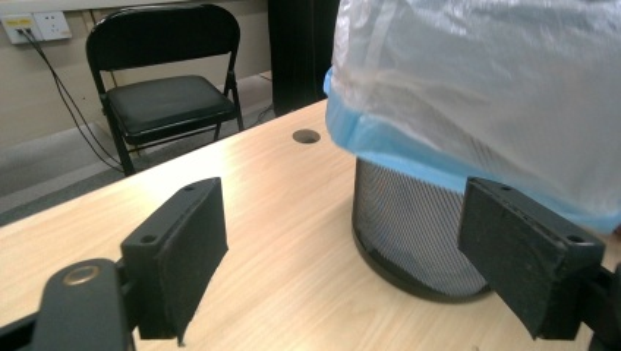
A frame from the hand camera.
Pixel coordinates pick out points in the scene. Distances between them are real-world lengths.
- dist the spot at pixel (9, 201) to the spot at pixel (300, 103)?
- 53.7 inches
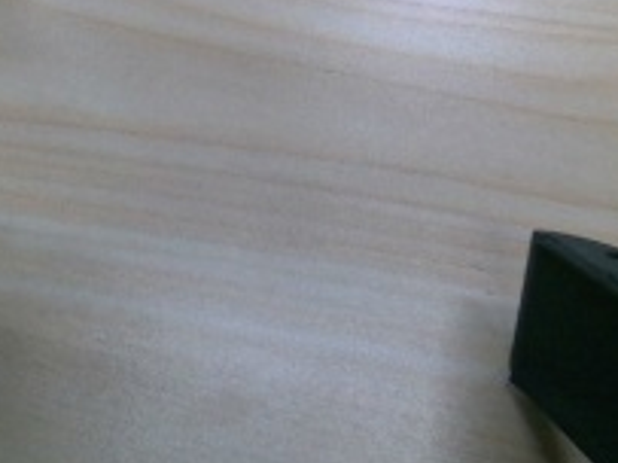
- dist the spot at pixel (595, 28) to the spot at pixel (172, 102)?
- 4.3 inches
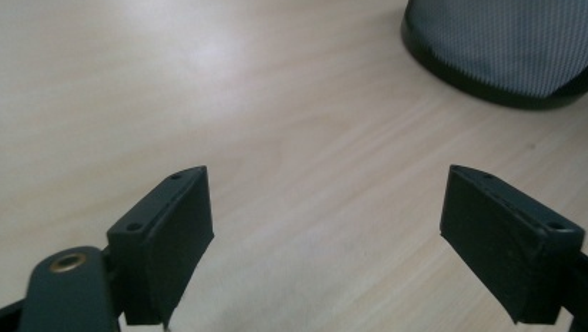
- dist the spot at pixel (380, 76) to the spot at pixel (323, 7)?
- 4.8 inches
